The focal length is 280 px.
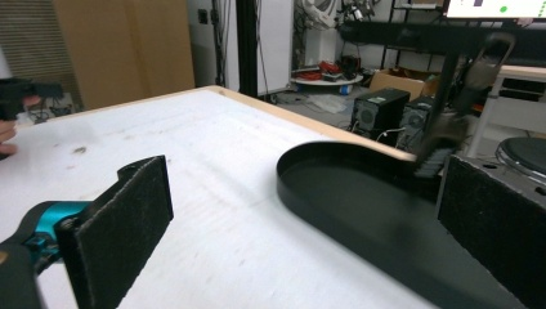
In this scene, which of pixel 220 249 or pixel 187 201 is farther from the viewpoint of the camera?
pixel 187 201

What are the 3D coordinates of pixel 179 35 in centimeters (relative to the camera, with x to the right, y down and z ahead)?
(-65.8, -84.0, 197.1)

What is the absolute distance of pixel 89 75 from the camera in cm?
170.1

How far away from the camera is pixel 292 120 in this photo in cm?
61.8

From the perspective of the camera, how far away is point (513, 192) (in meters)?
0.07

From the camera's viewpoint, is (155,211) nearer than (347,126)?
Yes

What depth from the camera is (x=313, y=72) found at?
3059 mm

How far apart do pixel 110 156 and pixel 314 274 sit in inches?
14.03

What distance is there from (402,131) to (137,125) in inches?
61.21

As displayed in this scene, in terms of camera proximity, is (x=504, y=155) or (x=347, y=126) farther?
(x=347, y=126)

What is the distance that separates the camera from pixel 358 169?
1.298 feet

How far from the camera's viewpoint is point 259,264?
0.832 ft

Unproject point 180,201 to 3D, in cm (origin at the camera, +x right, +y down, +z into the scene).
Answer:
(-10.9, 5.7, 33.3)

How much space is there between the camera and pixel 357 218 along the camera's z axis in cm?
30.9

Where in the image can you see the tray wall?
(303,189)

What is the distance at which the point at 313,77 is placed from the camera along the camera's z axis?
2.97 metres

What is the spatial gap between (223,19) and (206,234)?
182.8 centimetres

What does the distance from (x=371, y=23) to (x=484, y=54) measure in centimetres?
11.3
